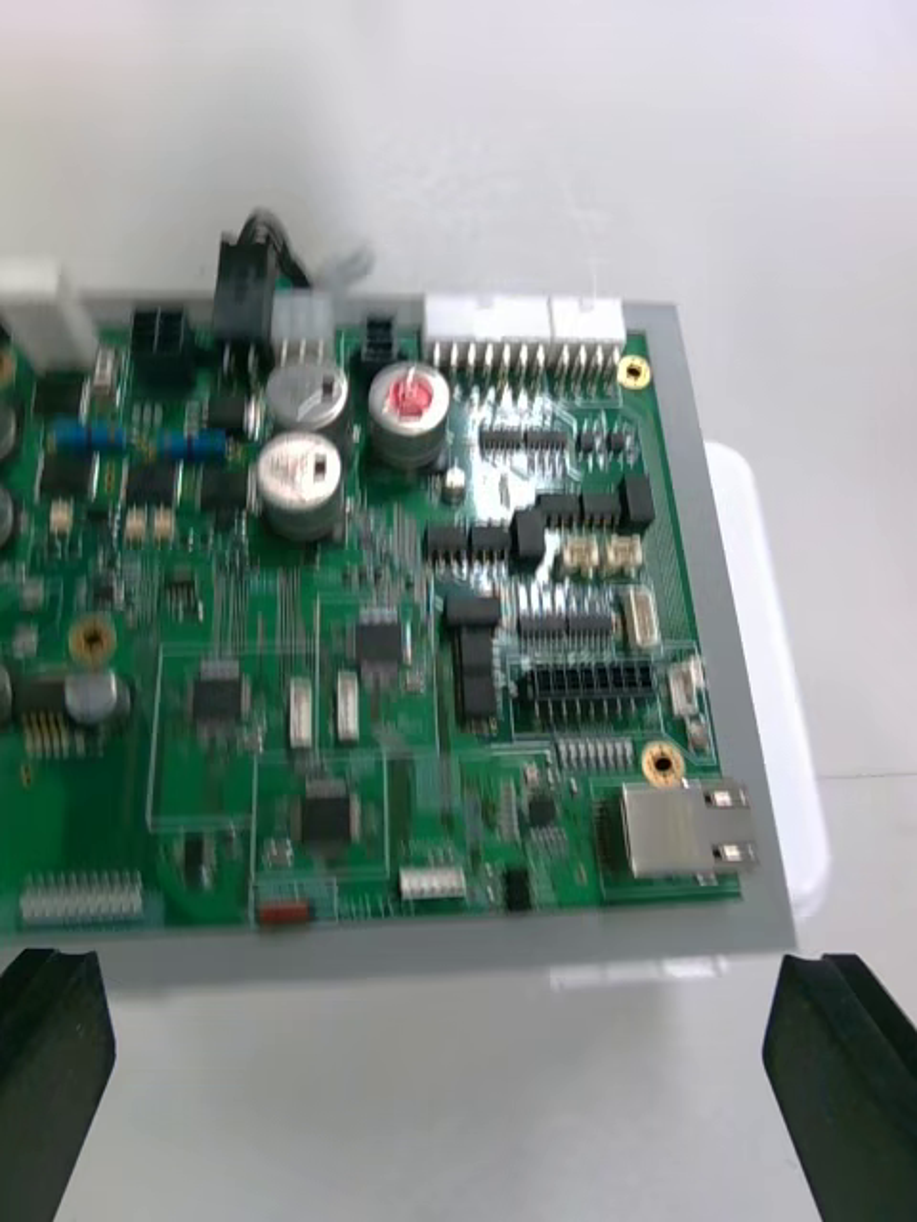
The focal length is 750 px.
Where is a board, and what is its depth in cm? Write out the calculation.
Position in the image: (520, 659)
Opposite edges: (366, 319), (377, 920)
Size in the image = sqrt((377 - 366)^2 + (920 - 319)^2) = 601 px
Actual size ≈ 13.0 cm
Depth = focal length * actual size / size in the image = 750 * 13.0 / 601 = 16.2 cm
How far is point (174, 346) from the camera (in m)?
0.171
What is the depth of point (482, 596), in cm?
15.9
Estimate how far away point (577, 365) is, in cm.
18.7
